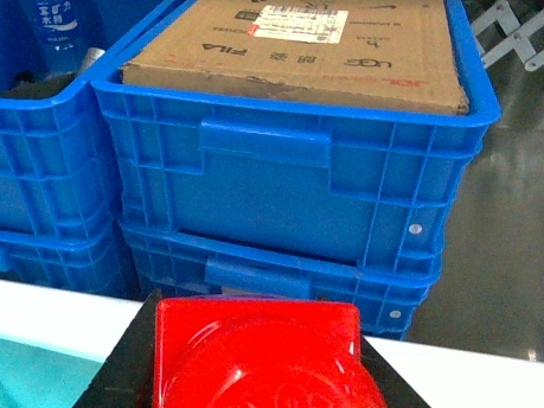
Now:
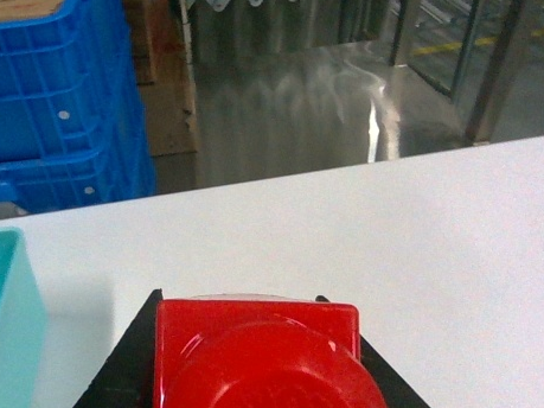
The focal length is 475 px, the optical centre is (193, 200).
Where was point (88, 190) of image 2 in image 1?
[394, 313]
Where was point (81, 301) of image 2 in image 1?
out of view
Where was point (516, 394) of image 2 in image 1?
out of view
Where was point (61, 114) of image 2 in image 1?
[412, 227]
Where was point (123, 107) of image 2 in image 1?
hidden
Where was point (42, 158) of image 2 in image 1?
[359, 267]
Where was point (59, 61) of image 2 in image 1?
[452, 171]
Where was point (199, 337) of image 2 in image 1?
moved
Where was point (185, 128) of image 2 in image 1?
hidden
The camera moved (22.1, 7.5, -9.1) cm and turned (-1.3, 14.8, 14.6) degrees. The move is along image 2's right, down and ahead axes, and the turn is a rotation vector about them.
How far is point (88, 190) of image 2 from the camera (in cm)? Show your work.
In image 1: (394, 313)
Lens distortion: small
Corrected for the turn = (394, 313) rotated by (1.3, -14.8, -14.6) degrees = (280, 259)
Disparity in x = 280 - 88 = 192 px
Pixels from centre = 280 - 193 = 87 px
Depth = (focal length * move right - pixels from centre * move ahead) / disparity = (475 * 22.1 - 87 * (-9.1)) / 192 = (10497.5 - (-791.7)) / 192 = 11289.2 / 192 = 58.8 cm
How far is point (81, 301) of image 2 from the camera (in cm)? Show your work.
In image 1: out of view, so can't triangulate
Depth: about 44.3 cm
